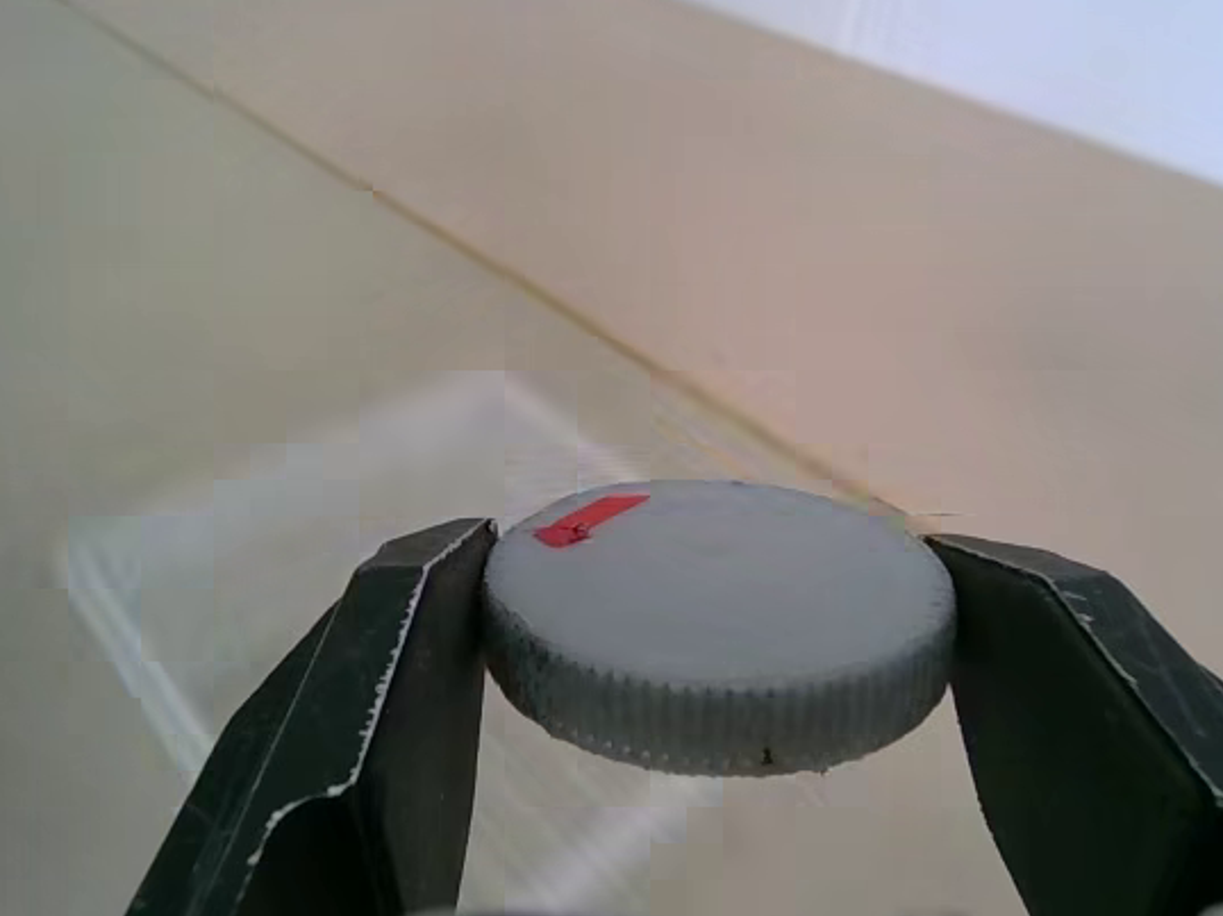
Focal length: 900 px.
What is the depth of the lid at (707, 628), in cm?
8.5
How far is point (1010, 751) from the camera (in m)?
0.079
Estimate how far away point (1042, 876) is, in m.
0.074
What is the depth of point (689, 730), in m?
0.074
